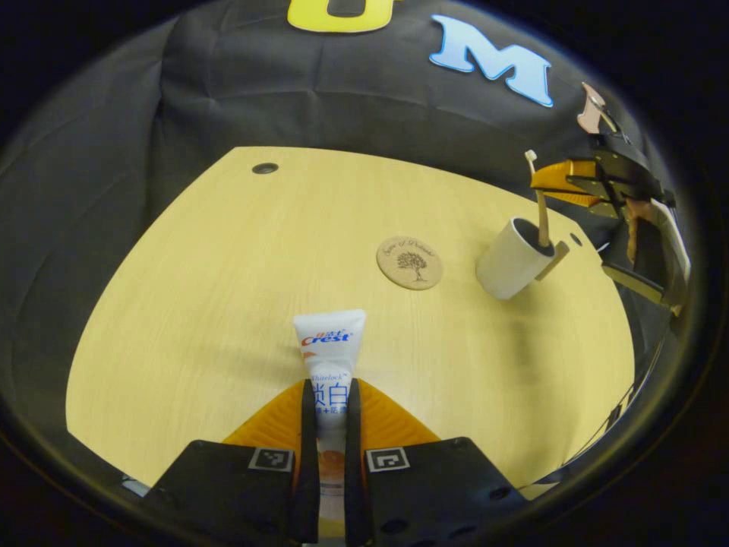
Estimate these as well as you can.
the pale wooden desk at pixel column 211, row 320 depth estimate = 25.0 centimeters.
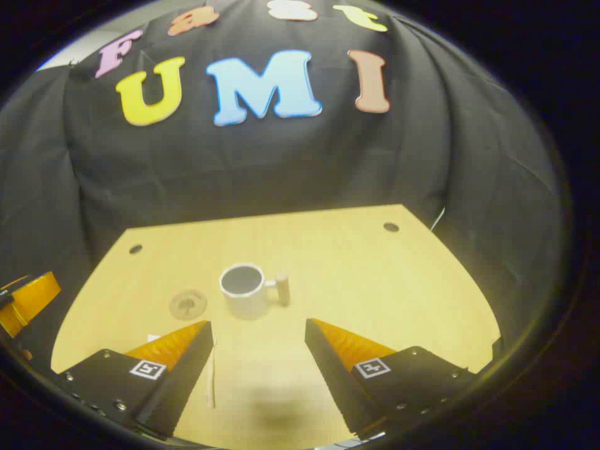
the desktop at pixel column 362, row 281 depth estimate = 42.4 centimeters.
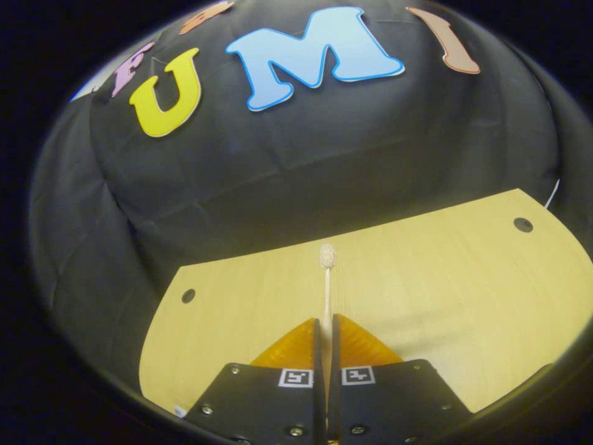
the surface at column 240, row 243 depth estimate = 64.5 centimeters.
